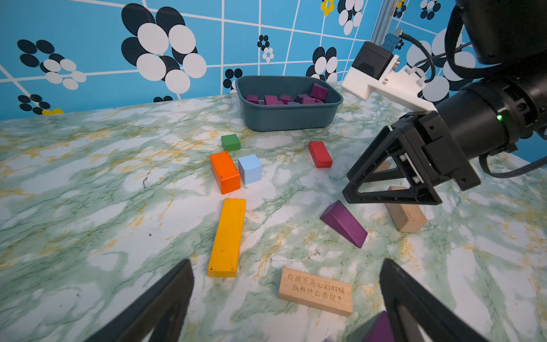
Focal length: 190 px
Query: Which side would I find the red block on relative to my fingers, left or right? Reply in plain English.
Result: The red block? right.
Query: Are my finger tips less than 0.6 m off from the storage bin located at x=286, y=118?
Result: yes
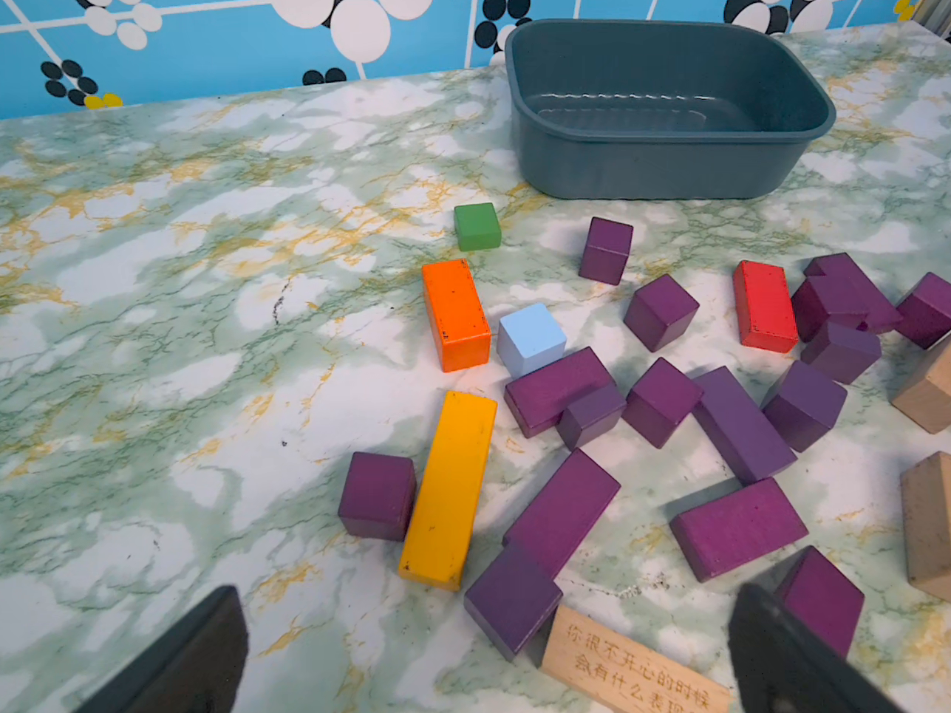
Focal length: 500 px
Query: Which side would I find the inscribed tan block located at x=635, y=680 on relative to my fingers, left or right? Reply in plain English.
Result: The inscribed tan block located at x=635, y=680? right.
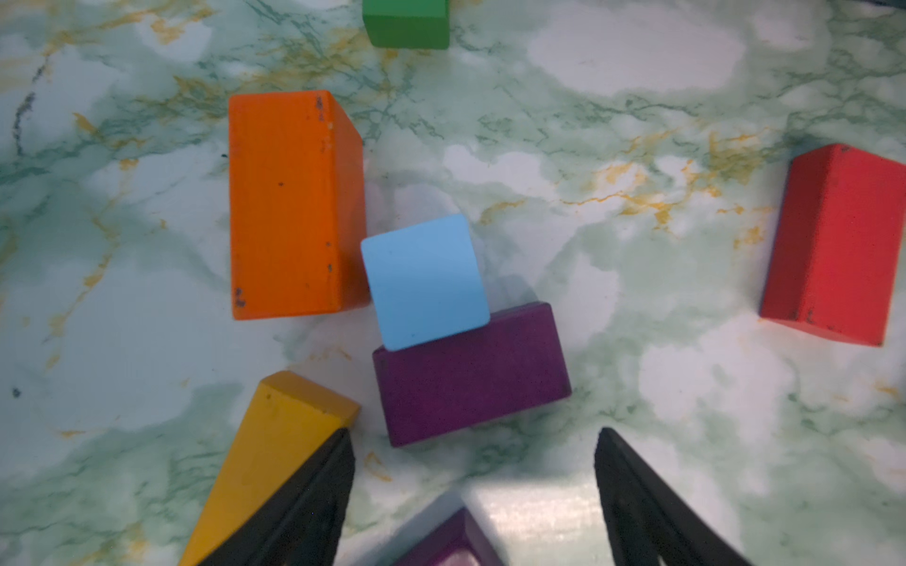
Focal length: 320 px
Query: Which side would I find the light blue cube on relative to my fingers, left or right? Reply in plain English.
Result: The light blue cube? left.
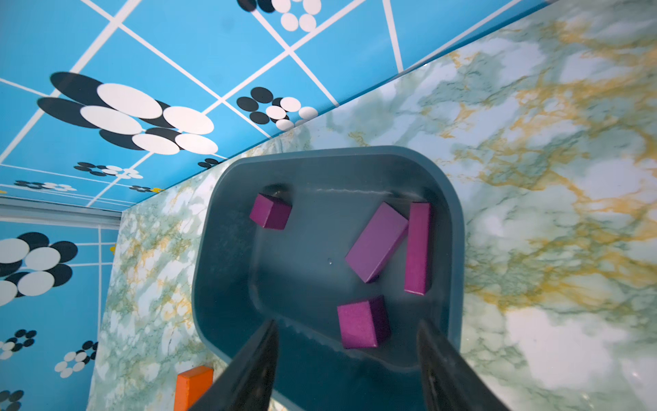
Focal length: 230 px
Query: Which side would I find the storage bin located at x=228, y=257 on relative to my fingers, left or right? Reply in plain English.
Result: The storage bin located at x=228, y=257? left.
